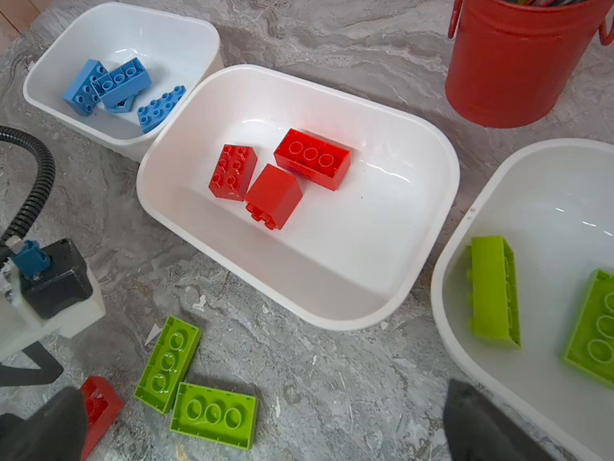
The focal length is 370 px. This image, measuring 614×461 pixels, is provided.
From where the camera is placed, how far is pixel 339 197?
342 millimetres

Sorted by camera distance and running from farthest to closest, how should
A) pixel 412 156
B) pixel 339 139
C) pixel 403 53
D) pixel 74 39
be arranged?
pixel 74 39, pixel 403 53, pixel 339 139, pixel 412 156

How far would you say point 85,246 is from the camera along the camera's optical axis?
376mm

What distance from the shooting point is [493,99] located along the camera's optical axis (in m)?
0.32

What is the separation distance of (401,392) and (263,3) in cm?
45.8

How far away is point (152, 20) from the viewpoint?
1.410 feet

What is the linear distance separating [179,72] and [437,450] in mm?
449

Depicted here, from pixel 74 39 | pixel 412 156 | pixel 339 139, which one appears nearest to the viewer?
pixel 412 156

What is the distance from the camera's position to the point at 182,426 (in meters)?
0.28

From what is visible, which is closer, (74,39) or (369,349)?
(369,349)

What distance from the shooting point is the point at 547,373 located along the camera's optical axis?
26.9 cm

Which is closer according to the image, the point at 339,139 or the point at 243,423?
the point at 243,423

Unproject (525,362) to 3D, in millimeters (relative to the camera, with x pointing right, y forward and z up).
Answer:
(145, 274, -82)

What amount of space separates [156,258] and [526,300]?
1.031ft

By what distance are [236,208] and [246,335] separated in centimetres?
11.2

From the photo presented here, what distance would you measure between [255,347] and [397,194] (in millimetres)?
173

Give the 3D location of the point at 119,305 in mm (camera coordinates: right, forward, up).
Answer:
(-182, 342, -67)

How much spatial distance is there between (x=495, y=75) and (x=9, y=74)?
69.2 centimetres

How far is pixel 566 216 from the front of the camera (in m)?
0.30

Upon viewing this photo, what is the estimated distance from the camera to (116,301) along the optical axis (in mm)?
344

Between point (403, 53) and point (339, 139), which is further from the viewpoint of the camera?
point (403, 53)

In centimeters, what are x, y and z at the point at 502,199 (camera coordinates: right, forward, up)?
(13.8, 28.0, 2.2)

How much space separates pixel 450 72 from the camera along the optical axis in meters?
0.35
